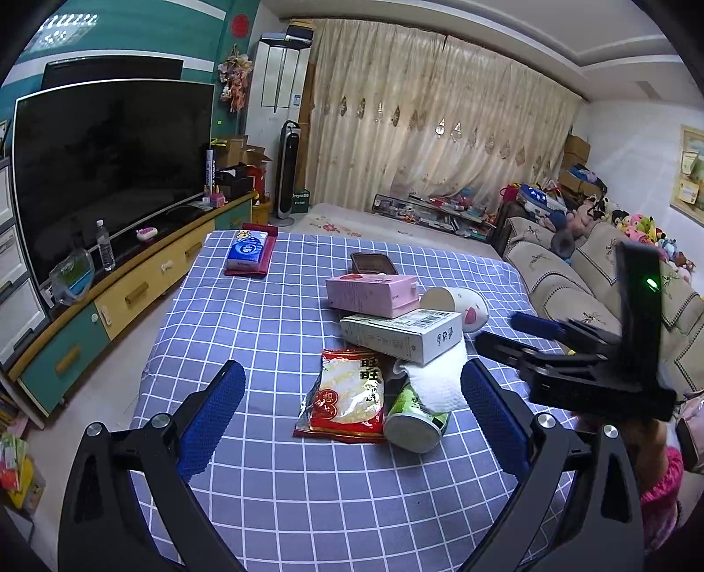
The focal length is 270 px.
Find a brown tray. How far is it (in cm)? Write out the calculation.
Pixel: (374, 264)
Edge pixels: (351, 262), (393, 264)
Size in the image = sqrt((393 - 351)**2 + (264 - 262)**2) = 42 px
True size ~ 7.2 cm
Distance = focal length * true size / size in the image = 270 * 7.2 / 42 = 46.3 cm
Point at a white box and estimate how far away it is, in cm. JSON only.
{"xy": [403, 335], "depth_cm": 23.7}
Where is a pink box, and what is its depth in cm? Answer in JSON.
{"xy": [372, 295], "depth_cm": 29.3}
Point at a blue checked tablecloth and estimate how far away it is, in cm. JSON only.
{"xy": [264, 335], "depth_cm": 30.4}
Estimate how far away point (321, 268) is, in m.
0.45
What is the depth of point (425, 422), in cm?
18.5
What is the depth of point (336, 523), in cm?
14.9
